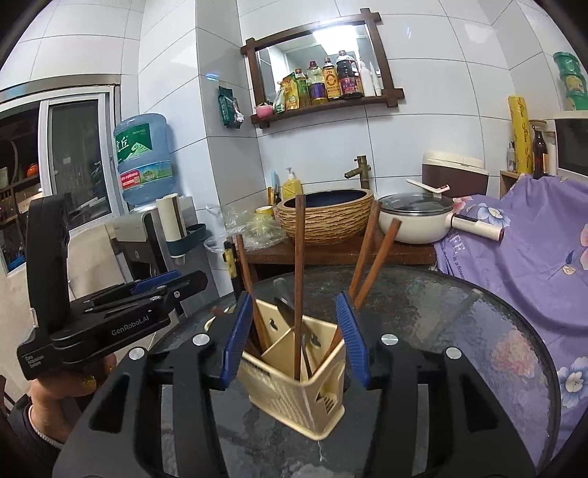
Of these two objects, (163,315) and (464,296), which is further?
(464,296)

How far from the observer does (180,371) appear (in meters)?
0.058

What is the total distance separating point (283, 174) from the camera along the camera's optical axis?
46.64 inches

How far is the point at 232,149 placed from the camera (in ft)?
3.169

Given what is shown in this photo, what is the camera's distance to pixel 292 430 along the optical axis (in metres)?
0.214

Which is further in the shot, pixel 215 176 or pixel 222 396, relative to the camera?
pixel 215 176

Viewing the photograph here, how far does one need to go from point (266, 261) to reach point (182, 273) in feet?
1.303

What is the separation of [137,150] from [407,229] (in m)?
1.027

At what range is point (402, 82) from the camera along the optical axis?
79.0cm

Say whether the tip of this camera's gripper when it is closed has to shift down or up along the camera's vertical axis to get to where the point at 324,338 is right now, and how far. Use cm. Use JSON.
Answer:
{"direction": "down", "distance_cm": 6.5}

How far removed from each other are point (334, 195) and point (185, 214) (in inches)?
26.74

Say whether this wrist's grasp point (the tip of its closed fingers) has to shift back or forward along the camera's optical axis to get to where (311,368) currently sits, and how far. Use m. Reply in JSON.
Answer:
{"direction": "forward", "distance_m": 0.107}

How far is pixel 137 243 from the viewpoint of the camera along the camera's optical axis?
2.539ft

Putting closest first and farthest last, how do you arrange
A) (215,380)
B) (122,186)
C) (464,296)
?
(215,380) < (464,296) < (122,186)

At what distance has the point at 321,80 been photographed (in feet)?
2.832

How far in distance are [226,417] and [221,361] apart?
0.288 m

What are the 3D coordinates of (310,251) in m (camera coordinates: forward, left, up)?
(0.777, -0.057, -0.050)

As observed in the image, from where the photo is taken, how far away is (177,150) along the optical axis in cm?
88.9

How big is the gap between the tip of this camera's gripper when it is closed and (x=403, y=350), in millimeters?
72

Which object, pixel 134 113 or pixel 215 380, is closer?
pixel 215 380

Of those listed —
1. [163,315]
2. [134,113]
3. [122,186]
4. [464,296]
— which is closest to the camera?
[163,315]

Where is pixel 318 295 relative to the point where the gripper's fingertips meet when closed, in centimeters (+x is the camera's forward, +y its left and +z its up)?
(39.9, -5.7, -10.3)

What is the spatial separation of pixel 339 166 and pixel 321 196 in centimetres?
19.0

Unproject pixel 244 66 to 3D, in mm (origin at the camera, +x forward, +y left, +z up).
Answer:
(1006, 280, 978)

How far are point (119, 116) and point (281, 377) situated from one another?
1.350m

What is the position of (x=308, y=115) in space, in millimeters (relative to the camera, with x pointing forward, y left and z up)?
(1019, -74, 612)

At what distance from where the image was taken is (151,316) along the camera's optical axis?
0.114 m
